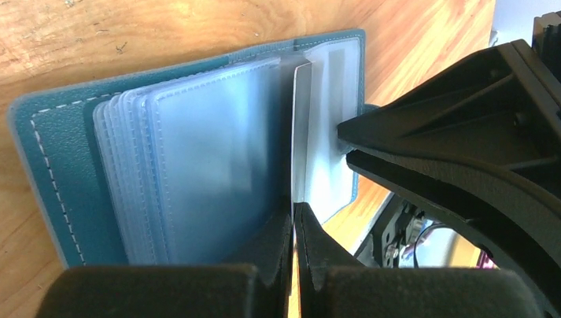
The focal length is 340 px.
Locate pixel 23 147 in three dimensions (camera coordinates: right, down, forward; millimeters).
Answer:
(-52, -2, 71)

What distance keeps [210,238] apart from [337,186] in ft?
0.319

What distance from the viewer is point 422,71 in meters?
0.273

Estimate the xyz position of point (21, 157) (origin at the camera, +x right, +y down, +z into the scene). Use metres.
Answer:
(-0.054, 0.000, 0.073)

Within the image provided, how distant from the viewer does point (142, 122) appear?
0.262ft

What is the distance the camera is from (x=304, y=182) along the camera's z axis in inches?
6.10

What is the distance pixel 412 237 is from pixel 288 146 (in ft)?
0.859

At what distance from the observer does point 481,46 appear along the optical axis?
41.5cm

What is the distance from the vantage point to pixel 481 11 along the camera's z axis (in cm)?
37.4

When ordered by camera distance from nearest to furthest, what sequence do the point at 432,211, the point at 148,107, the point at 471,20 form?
the point at 148,107 < the point at 432,211 < the point at 471,20

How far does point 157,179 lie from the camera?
0.286 ft

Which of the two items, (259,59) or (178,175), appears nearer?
(178,175)

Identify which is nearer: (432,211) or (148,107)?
(148,107)

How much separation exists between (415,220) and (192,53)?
0.973ft

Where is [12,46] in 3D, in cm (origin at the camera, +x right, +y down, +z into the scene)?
(-5.5, -2.3, 7.3)

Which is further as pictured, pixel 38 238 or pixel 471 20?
pixel 471 20

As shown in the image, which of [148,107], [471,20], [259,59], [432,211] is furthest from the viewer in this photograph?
[471,20]

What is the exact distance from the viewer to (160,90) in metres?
0.081

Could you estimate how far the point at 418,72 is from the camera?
0.868 feet

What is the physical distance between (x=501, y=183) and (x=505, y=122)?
39mm

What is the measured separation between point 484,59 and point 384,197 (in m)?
0.157

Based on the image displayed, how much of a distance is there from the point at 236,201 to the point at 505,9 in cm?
53.9

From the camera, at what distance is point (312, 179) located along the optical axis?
0.164 meters
